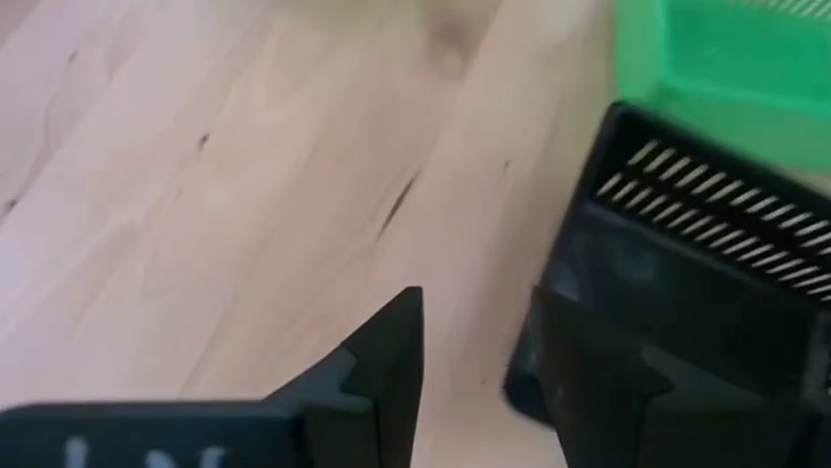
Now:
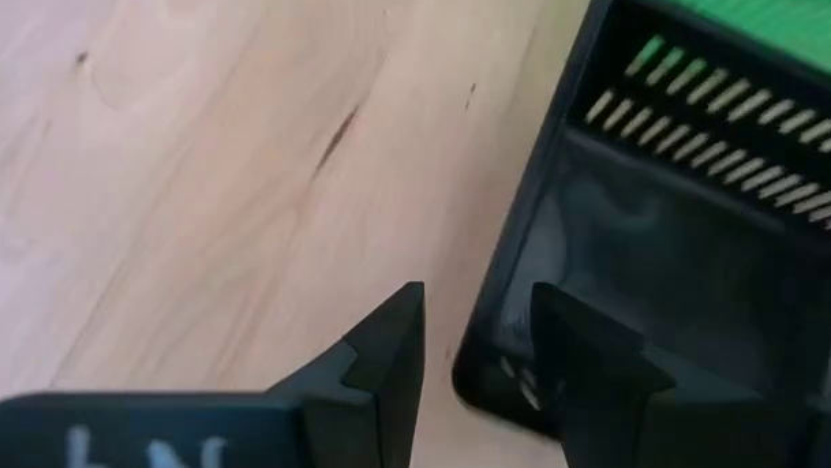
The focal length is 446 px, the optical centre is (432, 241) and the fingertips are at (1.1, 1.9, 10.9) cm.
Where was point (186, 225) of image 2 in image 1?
[279, 272]
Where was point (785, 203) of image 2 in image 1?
[759, 265]
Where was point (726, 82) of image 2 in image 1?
[706, 173]
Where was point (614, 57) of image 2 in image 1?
[621, 152]
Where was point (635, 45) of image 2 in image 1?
[638, 145]
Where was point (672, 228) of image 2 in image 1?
[669, 280]
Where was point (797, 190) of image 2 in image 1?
[768, 255]
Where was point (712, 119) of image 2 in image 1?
[697, 198]
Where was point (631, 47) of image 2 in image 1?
[635, 145]
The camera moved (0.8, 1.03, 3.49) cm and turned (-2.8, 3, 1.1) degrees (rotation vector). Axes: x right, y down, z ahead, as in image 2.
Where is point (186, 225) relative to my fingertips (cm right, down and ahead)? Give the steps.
In image 1: (279, 272)
Lens distortion: small
With the camera's turn undone = (279, 272) rotated by (2.8, -3, -1.1) degrees = (253, 254)
Disparity in x = 253 - 186 = 67 px
Pixels from centre = 253 - 432 = -179 px
Depth = (focal length * move right - pixels from centre * move ahead) / disparity = (446 * 0.8 - (-179) * 3.49) / 67 = (356.8 - (-624.71)) / 67 = 981.51 / 67 = 14.6 cm
Right of the camera = (x - centre x) * depth / focal length = (186 - 432) * 14.6 / 446 = -8.1 cm
Down from the camera = (y - centre y) * depth / focal length = (225 - 241) * 14.6 / 446 = -0.5 cm
From the fingertips = (right, down, depth) - fingertips = (-8.1, -0.5, 14.6) - (1.1, 1.9, 10.9) = (-9.2, -2.4, 3.7) cm
Would the fingertips close on that exact spot? no
